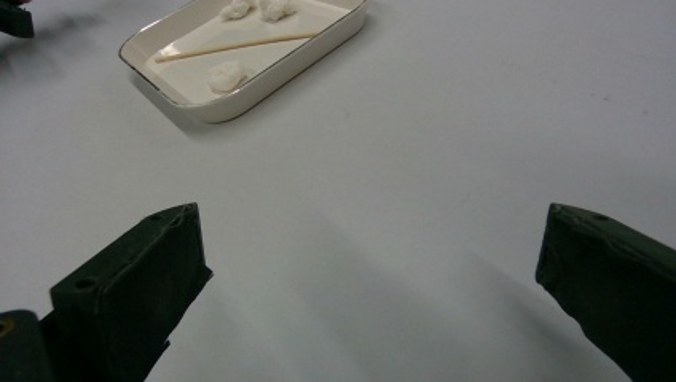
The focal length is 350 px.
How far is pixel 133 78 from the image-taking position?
26.4 cm

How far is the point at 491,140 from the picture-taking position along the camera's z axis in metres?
0.149

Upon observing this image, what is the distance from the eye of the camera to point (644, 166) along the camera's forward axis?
4.96 inches

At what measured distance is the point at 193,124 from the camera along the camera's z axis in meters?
0.207

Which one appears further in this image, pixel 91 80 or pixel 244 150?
pixel 91 80

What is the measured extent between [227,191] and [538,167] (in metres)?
0.135

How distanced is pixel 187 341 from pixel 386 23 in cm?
21.6

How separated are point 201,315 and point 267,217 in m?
0.046

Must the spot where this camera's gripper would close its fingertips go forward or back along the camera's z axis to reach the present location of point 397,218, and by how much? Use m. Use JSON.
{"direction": "forward", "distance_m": 0.023}

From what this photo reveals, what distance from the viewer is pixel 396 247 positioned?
0.419ft

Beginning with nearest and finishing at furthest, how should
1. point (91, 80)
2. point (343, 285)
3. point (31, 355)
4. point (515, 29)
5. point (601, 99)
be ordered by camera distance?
1. point (31, 355)
2. point (343, 285)
3. point (601, 99)
4. point (515, 29)
5. point (91, 80)

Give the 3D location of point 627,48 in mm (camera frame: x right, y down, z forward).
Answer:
(140, -69, 166)

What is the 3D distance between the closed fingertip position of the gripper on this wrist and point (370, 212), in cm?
2.8

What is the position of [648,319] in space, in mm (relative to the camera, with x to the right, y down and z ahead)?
(56, 23, 62)

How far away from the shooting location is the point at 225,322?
0.124 meters

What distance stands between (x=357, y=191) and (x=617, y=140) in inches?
4.10

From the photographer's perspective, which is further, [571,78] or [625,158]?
[571,78]

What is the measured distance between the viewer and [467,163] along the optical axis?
0.144 metres

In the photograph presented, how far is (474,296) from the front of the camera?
111 mm

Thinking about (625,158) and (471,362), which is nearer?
(471,362)

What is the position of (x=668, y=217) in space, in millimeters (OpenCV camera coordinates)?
(109, 9, 113)

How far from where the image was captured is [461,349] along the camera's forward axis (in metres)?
0.102

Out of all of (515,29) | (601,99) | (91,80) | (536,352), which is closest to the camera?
(536,352)

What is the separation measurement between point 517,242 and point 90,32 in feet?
1.402

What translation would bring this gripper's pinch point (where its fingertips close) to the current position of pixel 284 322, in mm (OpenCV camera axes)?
(-27, 39, 7)

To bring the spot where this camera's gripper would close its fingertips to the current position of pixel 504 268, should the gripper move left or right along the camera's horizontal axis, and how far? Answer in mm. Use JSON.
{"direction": "right", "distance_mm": 47}
